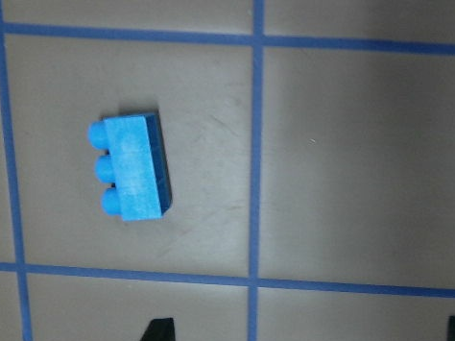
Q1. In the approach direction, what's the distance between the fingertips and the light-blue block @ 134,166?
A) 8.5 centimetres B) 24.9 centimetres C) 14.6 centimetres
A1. B) 24.9 centimetres

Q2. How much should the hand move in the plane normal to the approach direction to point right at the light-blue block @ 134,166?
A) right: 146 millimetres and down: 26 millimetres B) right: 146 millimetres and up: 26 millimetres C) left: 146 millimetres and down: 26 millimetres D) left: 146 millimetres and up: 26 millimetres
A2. D) left: 146 millimetres and up: 26 millimetres

